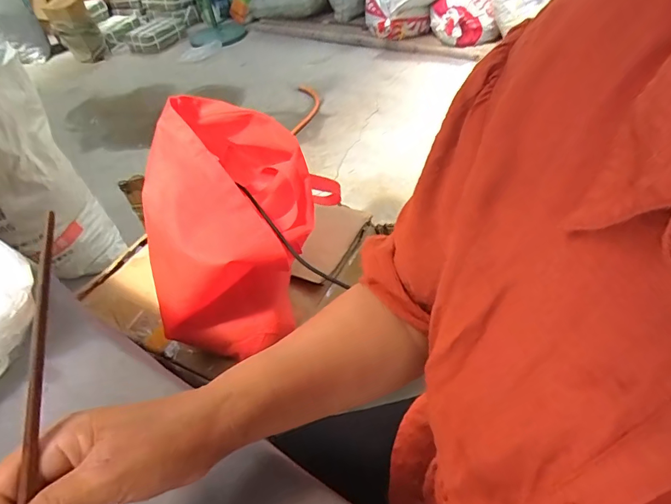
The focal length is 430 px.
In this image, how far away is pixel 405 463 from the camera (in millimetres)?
477

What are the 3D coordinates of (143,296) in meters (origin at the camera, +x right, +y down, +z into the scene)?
(-0.331, 0.076, 0.738)

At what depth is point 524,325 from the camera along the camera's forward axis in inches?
8.56

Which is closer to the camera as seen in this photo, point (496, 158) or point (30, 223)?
point (496, 158)

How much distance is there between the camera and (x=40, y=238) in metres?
1.40

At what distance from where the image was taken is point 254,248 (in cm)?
54.6

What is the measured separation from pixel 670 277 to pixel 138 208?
3.568 feet

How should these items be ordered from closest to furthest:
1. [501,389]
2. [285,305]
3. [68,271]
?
[501,389]
[285,305]
[68,271]

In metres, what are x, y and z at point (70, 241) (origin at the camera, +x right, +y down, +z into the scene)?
(-0.929, -0.036, 1.500)

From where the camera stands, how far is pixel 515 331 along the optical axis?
0.728ft

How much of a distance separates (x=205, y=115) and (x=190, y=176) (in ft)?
0.44

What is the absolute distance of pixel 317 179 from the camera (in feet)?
2.21

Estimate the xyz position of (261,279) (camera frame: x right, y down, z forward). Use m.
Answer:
(-0.108, 0.040, 0.627)

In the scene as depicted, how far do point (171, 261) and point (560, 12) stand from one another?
0.48m

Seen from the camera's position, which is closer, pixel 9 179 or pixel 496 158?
pixel 496 158

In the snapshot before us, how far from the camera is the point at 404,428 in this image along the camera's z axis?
1.647 feet

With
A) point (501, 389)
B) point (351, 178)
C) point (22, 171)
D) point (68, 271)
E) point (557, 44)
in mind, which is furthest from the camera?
point (351, 178)

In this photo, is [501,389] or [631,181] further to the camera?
[501,389]

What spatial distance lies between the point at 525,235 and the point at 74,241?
1642mm

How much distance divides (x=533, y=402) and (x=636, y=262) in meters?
0.09

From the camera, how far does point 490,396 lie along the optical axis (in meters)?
0.23

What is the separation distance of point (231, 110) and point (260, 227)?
21.4 cm

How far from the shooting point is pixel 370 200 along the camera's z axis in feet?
5.87
